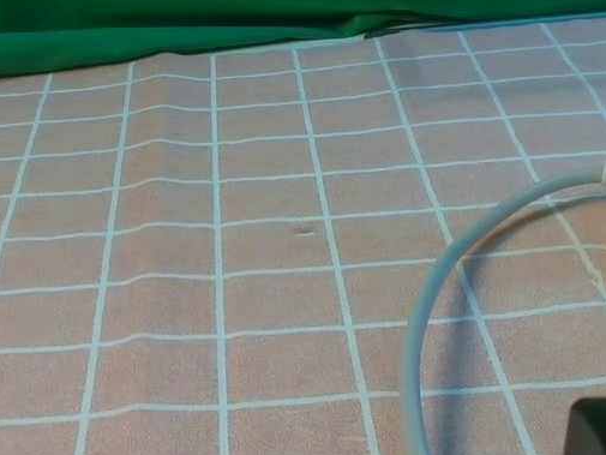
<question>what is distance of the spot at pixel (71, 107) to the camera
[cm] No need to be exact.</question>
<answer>It's about 56 cm away.</answer>
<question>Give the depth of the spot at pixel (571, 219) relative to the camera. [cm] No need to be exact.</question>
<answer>About 45 cm.</answer>
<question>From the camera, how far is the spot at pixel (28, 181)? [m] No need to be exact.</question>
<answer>I'd estimate 0.50 m.</answer>
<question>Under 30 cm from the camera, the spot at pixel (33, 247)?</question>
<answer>No</answer>
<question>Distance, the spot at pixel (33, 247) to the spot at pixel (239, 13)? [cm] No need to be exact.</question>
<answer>About 22 cm, straight-line.</answer>
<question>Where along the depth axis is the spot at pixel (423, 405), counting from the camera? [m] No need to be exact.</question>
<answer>Depth: 0.36 m.</answer>
